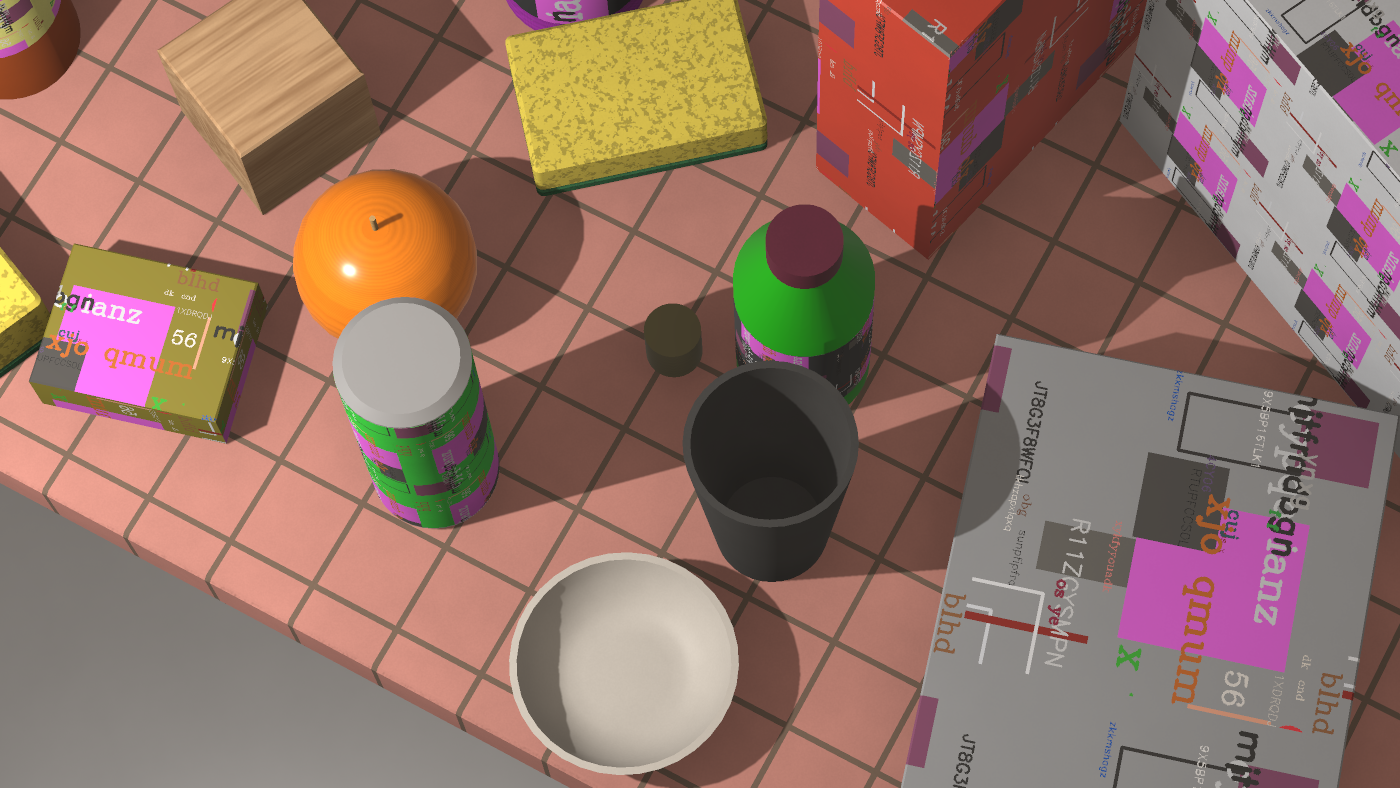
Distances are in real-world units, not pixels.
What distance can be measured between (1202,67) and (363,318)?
0.345 meters

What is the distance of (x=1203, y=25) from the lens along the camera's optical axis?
1258 millimetres

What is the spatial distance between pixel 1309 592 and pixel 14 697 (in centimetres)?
117.4

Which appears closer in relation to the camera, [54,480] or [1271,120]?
[1271,120]

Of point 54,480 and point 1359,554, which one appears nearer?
point 1359,554

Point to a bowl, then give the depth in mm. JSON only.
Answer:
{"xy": [623, 663], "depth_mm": 1320}

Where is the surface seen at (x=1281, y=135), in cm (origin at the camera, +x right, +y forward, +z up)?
(22.5, 125.5, 10.0)

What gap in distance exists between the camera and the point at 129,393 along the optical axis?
1340mm

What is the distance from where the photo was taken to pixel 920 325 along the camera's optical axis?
137.2 cm

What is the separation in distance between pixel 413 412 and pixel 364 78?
0.194 m

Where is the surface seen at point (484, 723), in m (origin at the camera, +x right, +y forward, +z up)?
(-0.087, 1.318, -0.134)

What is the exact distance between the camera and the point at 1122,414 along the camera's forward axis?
1293mm

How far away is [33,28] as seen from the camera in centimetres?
137.4

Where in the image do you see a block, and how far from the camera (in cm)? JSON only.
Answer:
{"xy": [270, 95], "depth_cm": 134.7}

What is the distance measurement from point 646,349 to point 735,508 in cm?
7.7

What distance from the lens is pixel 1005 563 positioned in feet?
4.177

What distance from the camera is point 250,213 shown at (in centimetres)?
139.7

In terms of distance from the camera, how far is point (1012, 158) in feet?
4.523
